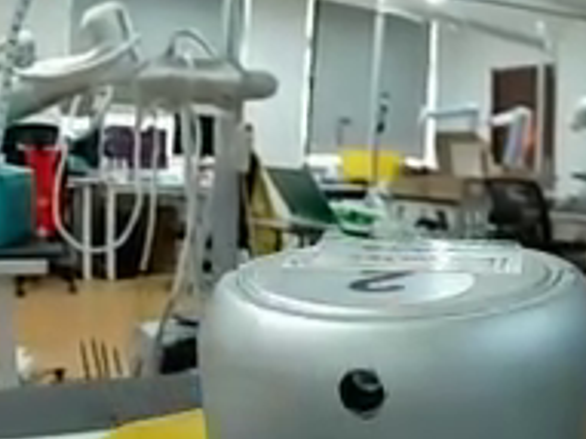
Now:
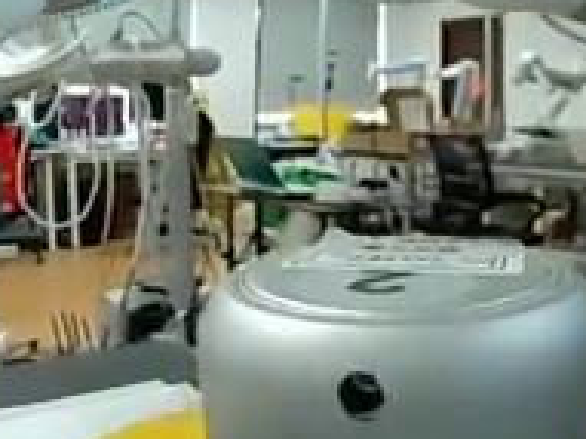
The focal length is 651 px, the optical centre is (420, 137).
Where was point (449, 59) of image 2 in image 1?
[501, 107]
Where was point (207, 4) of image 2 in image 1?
[262, 32]
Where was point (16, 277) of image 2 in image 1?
[47, 304]
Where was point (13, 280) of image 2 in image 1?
[43, 306]
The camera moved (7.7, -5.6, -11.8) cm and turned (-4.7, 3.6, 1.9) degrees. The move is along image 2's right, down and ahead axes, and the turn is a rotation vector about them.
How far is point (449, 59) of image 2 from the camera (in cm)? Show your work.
Same point in image 1: (501, 107)
Lens distortion: small
Corrected for the turn = (501, 107) rotated by (4.7, -3.6, -1.9) degrees = (458, 51)
Disparity in x = 458 - 449 = 9 px, too small to triangulate
Depth ≈ 532.7 cm
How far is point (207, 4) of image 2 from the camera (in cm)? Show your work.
Same point in image 1: (262, 32)
Lens distortion: too large to triangulate
Depth ≈ 503.2 cm
